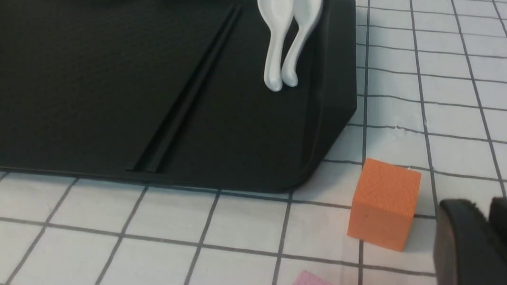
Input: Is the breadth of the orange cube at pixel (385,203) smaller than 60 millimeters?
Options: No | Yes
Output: Yes
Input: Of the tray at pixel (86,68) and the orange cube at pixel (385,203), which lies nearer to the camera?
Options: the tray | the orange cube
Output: the orange cube
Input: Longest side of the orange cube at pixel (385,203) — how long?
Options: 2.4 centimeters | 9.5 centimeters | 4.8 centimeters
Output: 4.8 centimeters
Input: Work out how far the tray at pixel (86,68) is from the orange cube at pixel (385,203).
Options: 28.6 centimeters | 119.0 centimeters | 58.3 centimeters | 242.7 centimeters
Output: 28.6 centimeters
